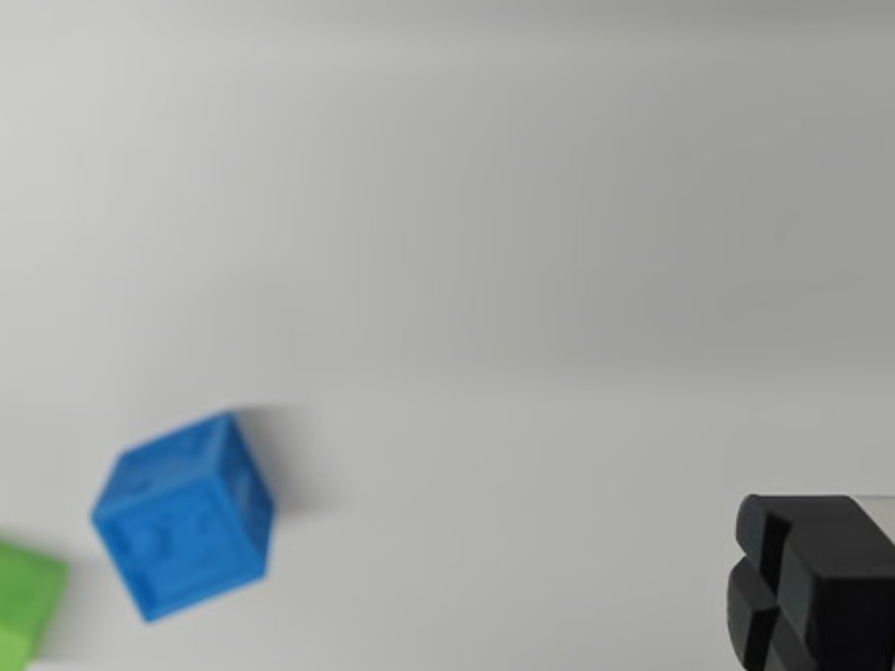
> One statement says the blue cube near column 185, row 511 is right of the image centre; another says it is left. Which should be rejected, the second or the first?
the first
> If the camera were level and pointing due south, would the green cube near column 4, row 586 be toward the west or east?
east
> Explaining to a person looking back at the camera: is the green cube near column 4, row 586 on their left or right relative to the blue cube near column 185, row 511?
right
